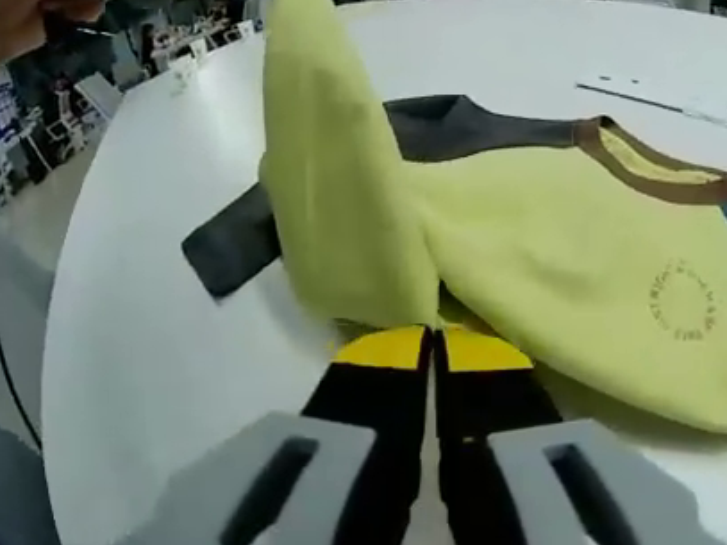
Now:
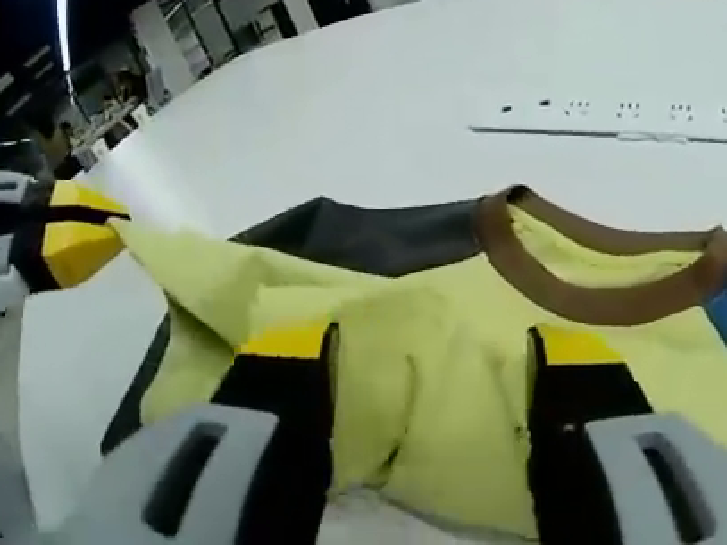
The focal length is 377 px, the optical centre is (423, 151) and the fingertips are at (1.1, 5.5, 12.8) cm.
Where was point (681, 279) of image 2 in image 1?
[707, 188]
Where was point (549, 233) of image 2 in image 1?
[624, 146]
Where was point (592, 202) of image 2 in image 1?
[655, 141]
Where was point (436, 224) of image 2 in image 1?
[544, 128]
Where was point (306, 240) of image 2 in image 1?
[443, 117]
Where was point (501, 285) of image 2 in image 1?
[587, 163]
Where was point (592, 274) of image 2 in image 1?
[649, 173]
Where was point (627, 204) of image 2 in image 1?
[679, 148]
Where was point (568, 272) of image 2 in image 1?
[633, 168]
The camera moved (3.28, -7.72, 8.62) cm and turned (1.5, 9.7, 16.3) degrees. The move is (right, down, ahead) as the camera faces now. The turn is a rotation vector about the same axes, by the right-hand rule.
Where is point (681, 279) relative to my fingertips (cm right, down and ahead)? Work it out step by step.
Match in image 1: (707, 188)
Lens distortion: too large to triangulate
Depth ≈ 13.5 cm
Right of the camera ≈ 11.7 cm
Down from the camera ≈ 5.8 cm
Offset = (right, down, depth) - fingertips = (11.7, 5.8, 13.5) - (1.1, 5.5, 12.8) = (10.6, 0.3, 0.7) cm
Between the fingers? no
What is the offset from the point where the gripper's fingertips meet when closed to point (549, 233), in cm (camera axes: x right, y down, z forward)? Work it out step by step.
Match in image 1: (624, 146)
Lens distortion: too large to triangulate
Depth ≈ 19.2 cm
Right of the camera ≈ 6.8 cm
Down from the camera ≈ 4.4 cm
Offset = (right, down, depth) - fingertips = (6.8, 4.4, 19.2) - (1.1, 5.5, 12.8) = (5.7, -1.1, 6.4) cm
Between the fingers? no
